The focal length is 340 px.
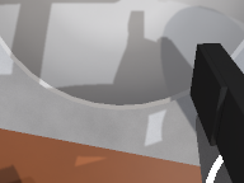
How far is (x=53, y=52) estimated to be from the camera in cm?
22.9

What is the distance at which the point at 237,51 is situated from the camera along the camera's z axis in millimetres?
206

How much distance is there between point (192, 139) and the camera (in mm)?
263

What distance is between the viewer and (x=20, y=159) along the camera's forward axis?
0.28m

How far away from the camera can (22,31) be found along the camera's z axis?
221 millimetres
